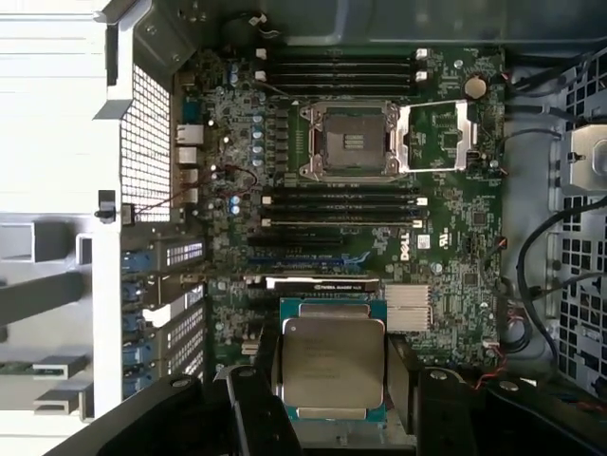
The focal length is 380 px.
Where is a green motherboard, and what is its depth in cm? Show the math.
Pixel: (358, 184)
Opposite edges: (197, 209), (500, 204)
Size in the image = sqrt((500 - 197)^2 + (209 - 204)^2) = 303 px
Physical size: about 29.4 cm
Distance = focal length * physical size / size in the image = 380 * 29.4 / 303 = 36.9 cm
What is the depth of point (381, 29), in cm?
33.2
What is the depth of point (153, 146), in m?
0.292
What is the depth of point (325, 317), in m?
0.158
